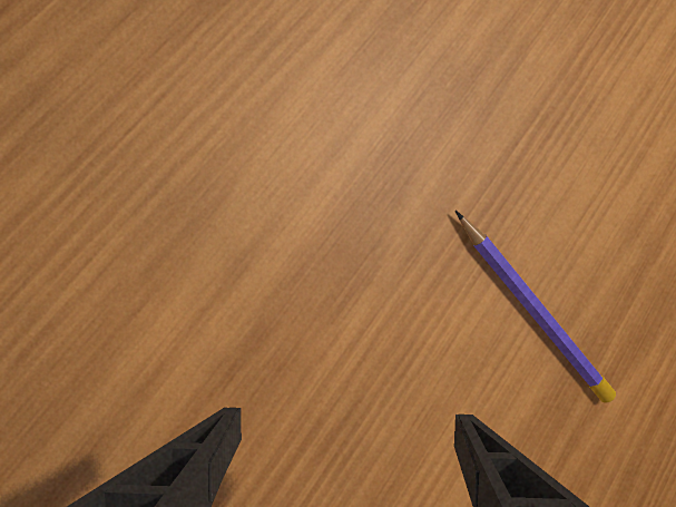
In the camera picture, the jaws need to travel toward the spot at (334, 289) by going up.
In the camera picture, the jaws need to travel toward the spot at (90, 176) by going up.
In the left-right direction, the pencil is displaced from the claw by 10 cm to the right.
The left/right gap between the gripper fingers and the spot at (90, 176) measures 11 cm to the left.
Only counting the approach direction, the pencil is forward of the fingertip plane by 14 cm.
